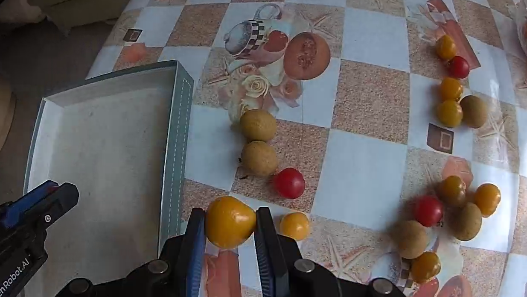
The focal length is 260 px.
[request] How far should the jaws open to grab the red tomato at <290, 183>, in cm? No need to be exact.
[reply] Maybe 2 centimeters.
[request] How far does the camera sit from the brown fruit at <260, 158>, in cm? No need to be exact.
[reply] The depth is 18 centimeters.
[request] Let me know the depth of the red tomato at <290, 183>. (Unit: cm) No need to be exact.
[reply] Roughly 17 centimeters from the viewpoint.
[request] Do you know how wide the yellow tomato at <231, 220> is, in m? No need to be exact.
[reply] Best guess: 0.02 meters.
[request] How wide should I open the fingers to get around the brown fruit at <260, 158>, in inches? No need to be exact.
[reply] 1 inch or so.
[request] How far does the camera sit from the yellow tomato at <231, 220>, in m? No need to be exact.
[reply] It's 0.11 meters away.
